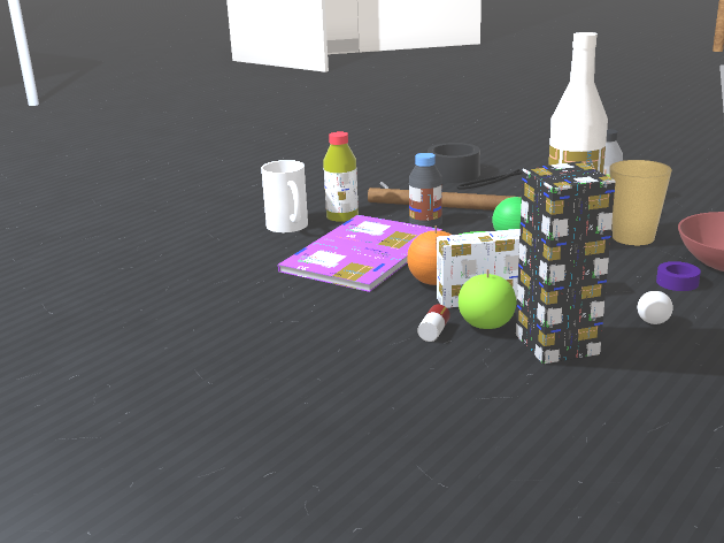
Q: If you measured from the camera, how much farther would the bottle @ 425,192 be than the ball @ 655,307? Round it. Say it as you would aloud.
A: Thirty-one centimetres
Q: What distance separates the surface at 629,244 from the camera? Round it. Say it as you would aloud.
A: One hundred twenty-seven centimetres
Q: Is the surface at 719,145 nearer the camera than the book @ 356,253, or is it the reverse?
A: The book @ 356,253
Q: What's the depth of the surface at 529,536 in this frame? Round it. Say it as you would aloud.
A: Seventy-one centimetres
Q: What's the spatial distance between the ball @ 655,307 and the surface at 315,155? Round it. Say it as you would aloud.
A: Ninety centimetres
Q: Report the depth value at the surface at 671,186. Round it. Say it as you would aloud.
A: One hundred forty-nine centimetres
Q: Find the depth of the surface at 517,209. Round it. Say it as you would aloud.
A: One hundred twenty-five centimetres
Q: The surface at 459,221 is how far from the camera? Round it. Say it as you would aloud.
A: One hundred thirty-eight centimetres
